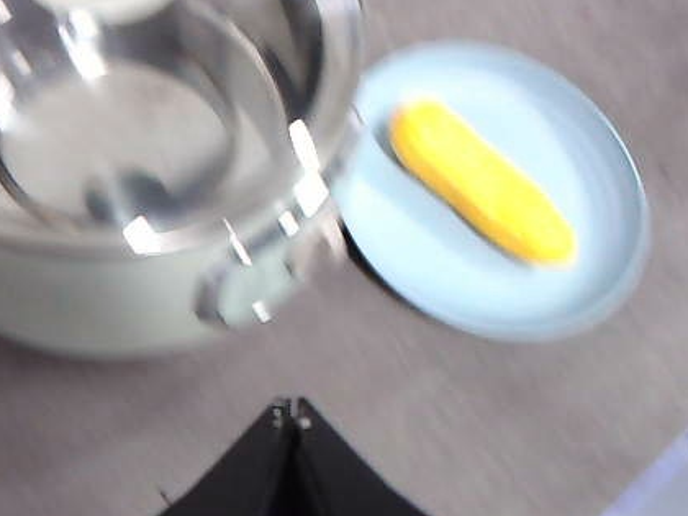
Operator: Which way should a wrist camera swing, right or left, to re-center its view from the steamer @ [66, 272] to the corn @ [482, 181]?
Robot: right
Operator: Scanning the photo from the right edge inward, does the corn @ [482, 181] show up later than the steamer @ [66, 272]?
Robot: no
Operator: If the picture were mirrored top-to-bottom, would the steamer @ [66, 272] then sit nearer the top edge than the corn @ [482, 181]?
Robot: yes
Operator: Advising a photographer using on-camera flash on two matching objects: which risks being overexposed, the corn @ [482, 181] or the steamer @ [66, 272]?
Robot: the steamer
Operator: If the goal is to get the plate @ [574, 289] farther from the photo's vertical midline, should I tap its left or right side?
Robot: left
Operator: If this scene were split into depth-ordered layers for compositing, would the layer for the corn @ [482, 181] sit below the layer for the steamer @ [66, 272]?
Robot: yes
